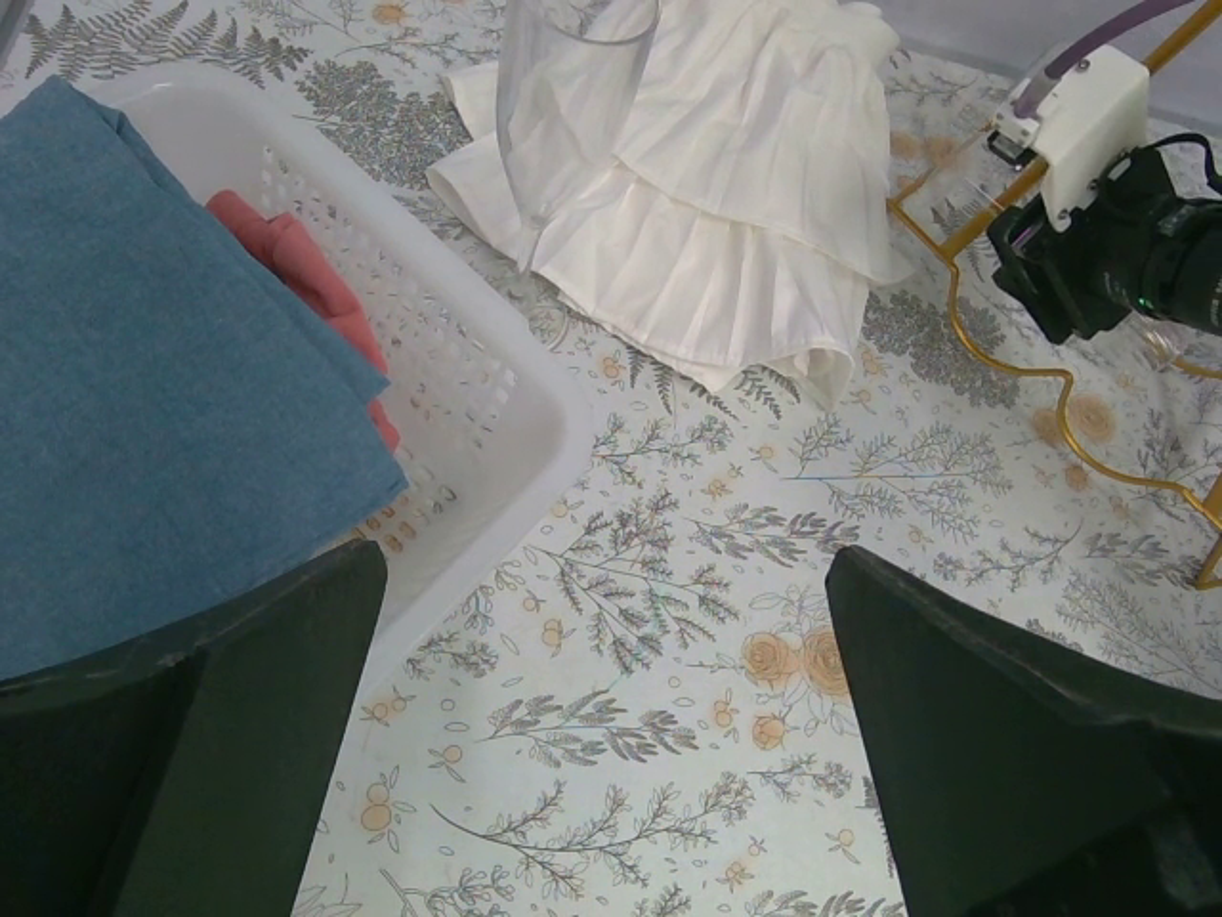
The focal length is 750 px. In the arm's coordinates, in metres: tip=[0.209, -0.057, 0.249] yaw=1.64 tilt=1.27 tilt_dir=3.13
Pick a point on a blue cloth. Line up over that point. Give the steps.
Blue cloth: pixel (193, 447)
Going straight down, the gripper lands at: (484, 685)
Error right in the picture ≈ -0.127 m
Error up in the picture ≈ 0.079 m
Picture right, in the arm's axes = (cos(yaw), sin(yaw)) = (cos(1.64), sin(1.64)) = (-0.069, 0.998)
Picture up, in the arm's axes = (-sin(yaw), cos(yaw)) = (-0.998, -0.069)
Move = error right × picture right + error up × picture up = -0.127 × (-0.069, 0.998) + 0.079 × (-0.998, -0.069) = (-0.070, -0.132) m
Target = tip + move = (0.209, -0.057) + (-0.070, -0.132) = (0.139, -0.189) m
Distance to move = √((-0.070)² + (-0.132)²) = 0.149 m
Lined up to begin with (within 0.02 m)? 0.149 ≥ 0.02, so no
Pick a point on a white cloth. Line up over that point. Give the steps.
White cloth: pixel (728, 247)
Going straight down, the gripper lands at: (484, 685)
Error right in the picture ≈ 0.128 m
Error up in the picture ≈ 0.259 m
Picture right, in the arm's axes = (cos(yaw), sin(yaw)) = (cos(1.64), sin(1.64)) = (-0.069, 0.998)
Picture up, in the arm's axes = (-sin(yaw), cos(yaw)) = (-0.998, -0.069)
Move = error right × picture right + error up × picture up = 0.128 × (-0.069, 0.998) + 0.259 × (-0.998, -0.069) = (-0.267, 0.110) m
Target = tip + move = (0.209, -0.057) + (-0.267, 0.110) = (-0.058, 0.053) m
Distance to move = √((-0.267)² + 0.110²) = 0.289 m
Lined up to begin with (within 0.02 m)? 0.289 ≥ 0.02, so no
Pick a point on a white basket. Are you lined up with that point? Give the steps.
White basket: pixel (489, 415)
Going straight down, the gripper lands at: (484, 685)
Error right in the picture ≈ -0.011 m
Error up in the picture ≈ 0.115 m
Picture right, in the arm's axes = (cos(yaw), sin(yaw)) = (cos(1.64), sin(1.64)) = (-0.069, 0.998)
Picture up, in the arm's axes = (-sin(yaw), cos(yaw)) = (-0.998, -0.069)
Move = error right × picture right + error up × picture up = -0.011 × (-0.069, 0.998) + 0.115 × (-0.998, -0.069) = (-0.114, -0.019) m
Target = tip + move = (0.209, -0.057) + (-0.114, -0.019) = (0.095, -0.076) m
Distance to move = √((-0.114)² + (-0.019)²) = 0.116 m
Lined up (within 0.02 m)? 0.116 ≥ 0.02, so no
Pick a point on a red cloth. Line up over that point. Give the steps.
Red cloth: pixel (277, 243)
Going straight down, the gripper lands at: (484, 685)
Error right in the picture ≈ -0.113 m
Error up in the picture ≈ 0.186 m
Picture right, in the arm's axes = (cos(yaw), sin(yaw)) = (cos(1.64), sin(1.64)) = (-0.069, 0.998)
Picture up, in the arm's axes = (-sin(yaw), cos(yaw)) = (-0.998, -0.069)
Move = error right × picture right + error up × picture up = -0.113 × (-0.069, 0.998) + 0.186 × (-0.998, -0.069) = (-0.178, -0.126) m
Target = tip + move = (0.209, -0.057) + (-0.178, -0.126) = (0.031, -0.183) m
Distance to move = √((-0.178)² + (-0.126)²) = 0.218 m
Lined up to begin with (within 0.02 m)? 0.218 ≥ 0.02, so no
